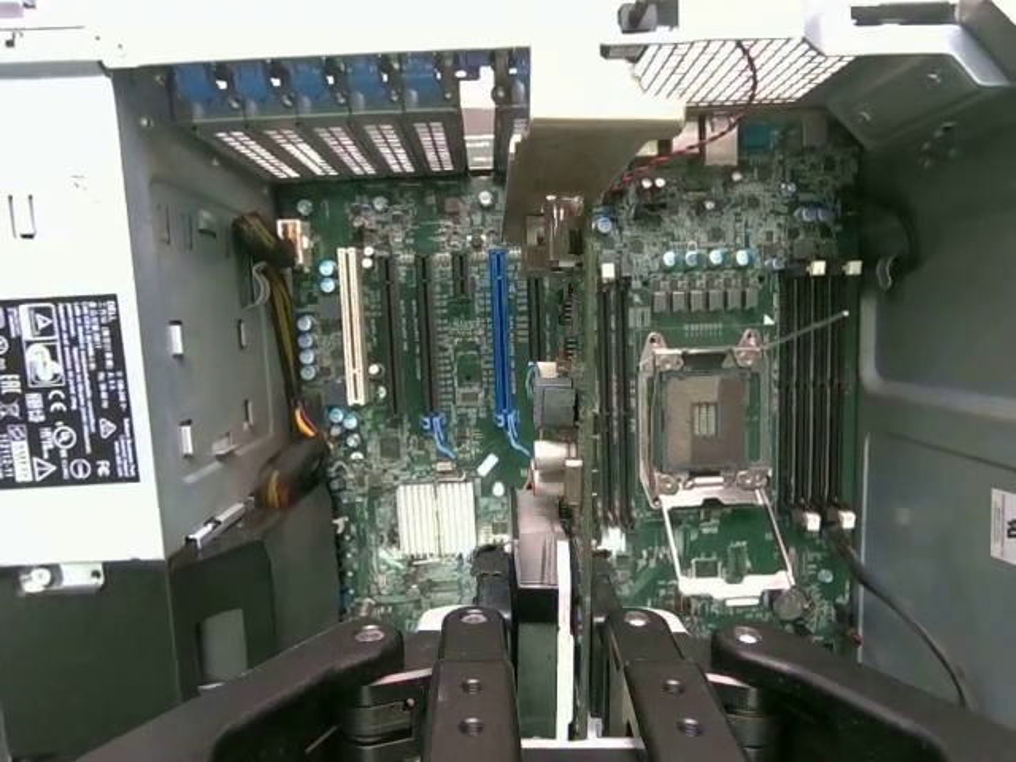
Looking at this photo, what's the depth of the CPU socket? Answer in mm. Number only.
357
Is the breadth of the CPU socket smaller than 40 mm?
No
How far is the motherboard near [718, 310] to the CPU socket near [704, 396]? Answer in mm. Number only.
49
the depth at the motherboard near [718, 310]? Answer in mm. Number only.
354
